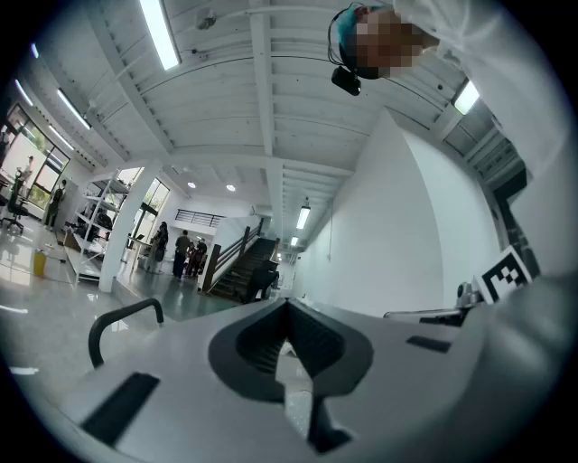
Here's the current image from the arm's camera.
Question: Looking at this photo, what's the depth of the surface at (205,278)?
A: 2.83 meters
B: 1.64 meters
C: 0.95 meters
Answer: A

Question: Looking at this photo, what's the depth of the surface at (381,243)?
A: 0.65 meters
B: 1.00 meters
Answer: B

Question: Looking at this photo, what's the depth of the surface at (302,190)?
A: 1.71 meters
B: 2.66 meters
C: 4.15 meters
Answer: B

